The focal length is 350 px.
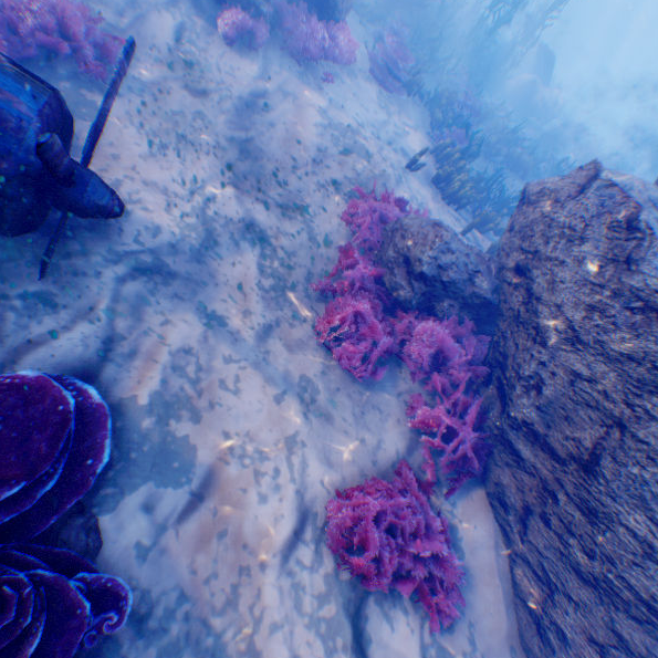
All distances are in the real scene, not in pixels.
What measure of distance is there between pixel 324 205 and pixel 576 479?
19.2 feet

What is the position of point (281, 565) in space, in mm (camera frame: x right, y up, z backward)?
(-510, -2533, -3702)

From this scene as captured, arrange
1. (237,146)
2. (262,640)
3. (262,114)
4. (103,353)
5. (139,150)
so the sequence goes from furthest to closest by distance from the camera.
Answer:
(262,114), (237,146), (139,150), (103,353), (262,640)

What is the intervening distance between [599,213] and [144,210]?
6.12 m

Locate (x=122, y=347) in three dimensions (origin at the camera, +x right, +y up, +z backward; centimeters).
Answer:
(-233, -22, -394)

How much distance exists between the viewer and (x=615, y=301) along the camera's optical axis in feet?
13.4

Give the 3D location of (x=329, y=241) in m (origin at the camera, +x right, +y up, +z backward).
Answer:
(0.00, 1.60, -6.57)

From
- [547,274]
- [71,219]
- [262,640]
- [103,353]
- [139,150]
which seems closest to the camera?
[262,640]

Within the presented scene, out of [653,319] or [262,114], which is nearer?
[653,319]

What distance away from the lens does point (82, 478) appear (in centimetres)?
305

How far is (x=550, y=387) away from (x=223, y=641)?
4.51 metres

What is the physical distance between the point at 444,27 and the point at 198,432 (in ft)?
61.3

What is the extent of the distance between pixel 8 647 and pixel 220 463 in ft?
6.64

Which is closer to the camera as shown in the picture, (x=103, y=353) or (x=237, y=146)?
(x=103, y=353)

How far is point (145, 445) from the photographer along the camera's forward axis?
3612 mm

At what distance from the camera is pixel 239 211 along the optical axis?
235 inches

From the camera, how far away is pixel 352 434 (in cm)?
488

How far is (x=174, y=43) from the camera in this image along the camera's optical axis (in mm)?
6935

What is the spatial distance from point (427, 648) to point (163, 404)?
4042mm

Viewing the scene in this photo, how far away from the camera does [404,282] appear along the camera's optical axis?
19.6ft

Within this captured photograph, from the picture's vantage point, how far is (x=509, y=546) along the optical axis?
500 centimetres

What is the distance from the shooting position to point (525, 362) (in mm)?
4763

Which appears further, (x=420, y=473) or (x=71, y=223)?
(x=420, y=473)
